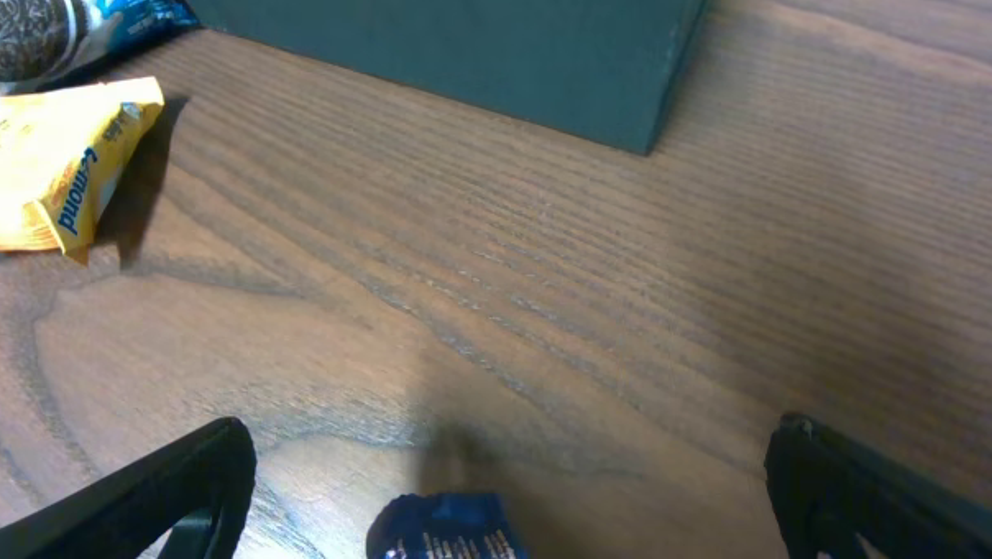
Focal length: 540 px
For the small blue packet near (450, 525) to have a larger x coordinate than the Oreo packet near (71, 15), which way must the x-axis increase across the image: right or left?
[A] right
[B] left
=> [A]
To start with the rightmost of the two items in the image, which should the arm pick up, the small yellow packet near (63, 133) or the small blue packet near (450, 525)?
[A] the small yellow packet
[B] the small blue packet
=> [B]
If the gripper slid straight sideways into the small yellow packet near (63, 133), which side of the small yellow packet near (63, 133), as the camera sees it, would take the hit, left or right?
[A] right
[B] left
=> [A]
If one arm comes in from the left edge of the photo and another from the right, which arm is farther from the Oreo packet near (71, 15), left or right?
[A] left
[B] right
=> [B]
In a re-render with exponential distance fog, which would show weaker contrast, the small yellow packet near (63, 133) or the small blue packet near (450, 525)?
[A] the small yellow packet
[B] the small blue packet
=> [A]
